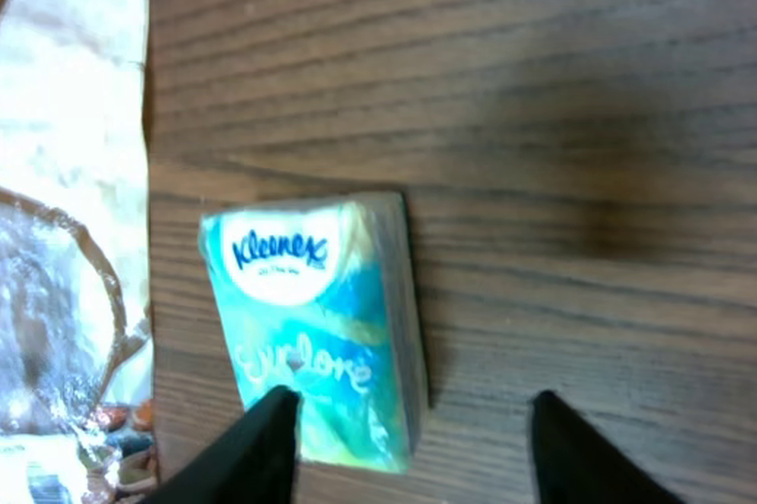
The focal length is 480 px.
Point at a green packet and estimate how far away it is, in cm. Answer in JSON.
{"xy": [309, 265], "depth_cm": 11.7}
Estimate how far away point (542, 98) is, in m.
0.12
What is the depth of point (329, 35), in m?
0.13
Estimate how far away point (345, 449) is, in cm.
13.0
